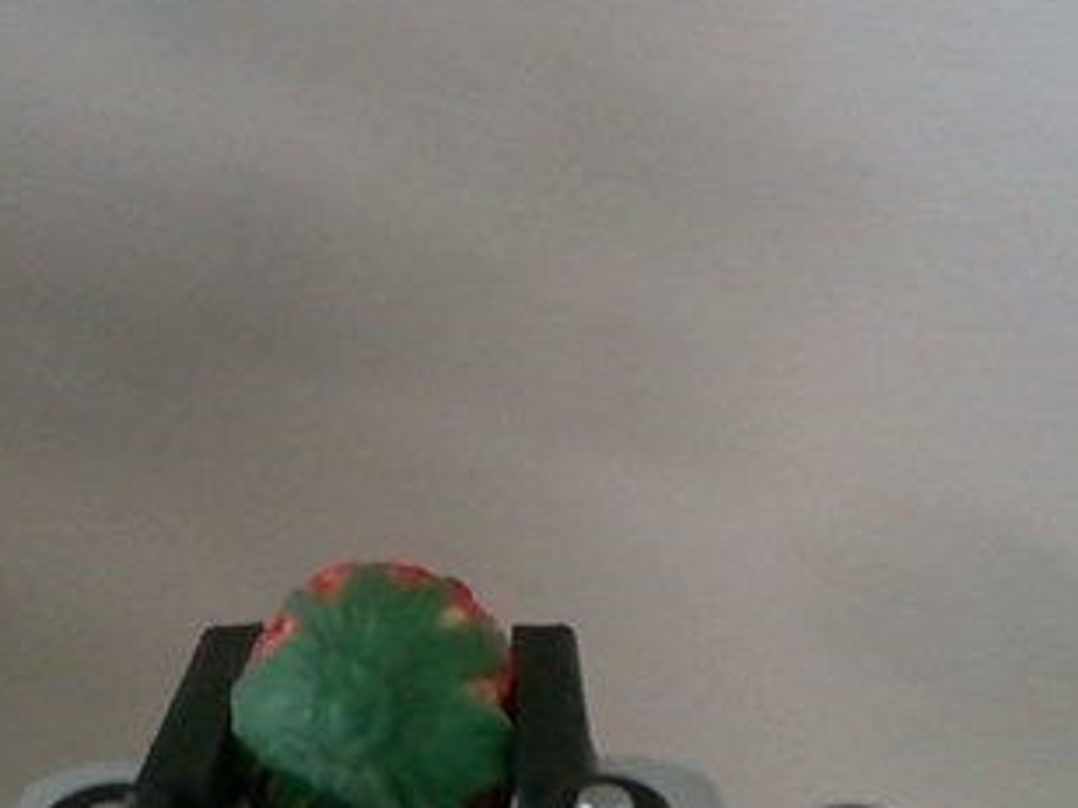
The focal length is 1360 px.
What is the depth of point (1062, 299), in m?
0.261
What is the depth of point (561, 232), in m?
0.281
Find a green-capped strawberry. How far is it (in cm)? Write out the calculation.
Location: (379, 680)
Opposite edges: (236, 722), (512, 722)
Size in pixels = 512 − 236 = 276 px
True size ≈ 2.7 cm
Depth = focal length × true size / size in pixels = 1360 × 2.7 / 276 = 13.3 cm
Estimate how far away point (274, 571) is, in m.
0.307
